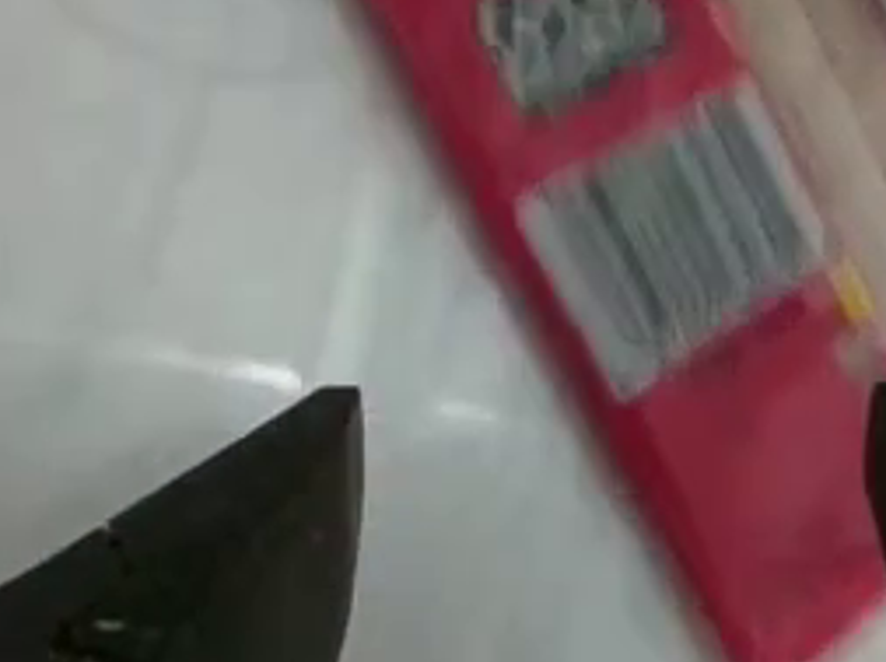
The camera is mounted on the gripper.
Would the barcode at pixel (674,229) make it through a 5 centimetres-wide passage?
Yes

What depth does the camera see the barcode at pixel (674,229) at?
Approximately 15.0 centimetres

